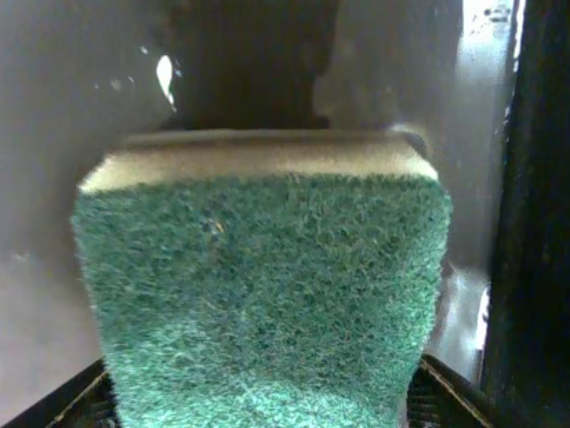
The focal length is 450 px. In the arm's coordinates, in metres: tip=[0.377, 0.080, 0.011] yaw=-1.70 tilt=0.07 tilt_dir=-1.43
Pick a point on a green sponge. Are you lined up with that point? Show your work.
Green sponge: at (264, 276)
Where the gripper would land: (266, 378)
Gap right in the picture: about -0.001 m
Gap up in the picture: about 0.032 m
Picture right, in the arm's axes = (cos(yaw), sin(yaw)) = (cos(-1.70), sin(-1.70)) = (-0.129, -0.992)
Picture up, in the arm's axes = (-sin(yaw), cos(yaw)) = (0.992, -0.129)
Move = gap right * picture right + gap up * picture up = -0.001 * (-0.129, -0.992) + 0.032 * (0.992, -0.129) = (0.032, -0.003) m
Goal = tip + move = (0.377, 0.080) + (0.032, -0.003) = (0.409, 0.077) m
Distance to move = sqrt(0.032^2 + (-0.003)^2) = 0.032 m
Lined up (within 0.02 m)? 0.032 >= 0.02, so no
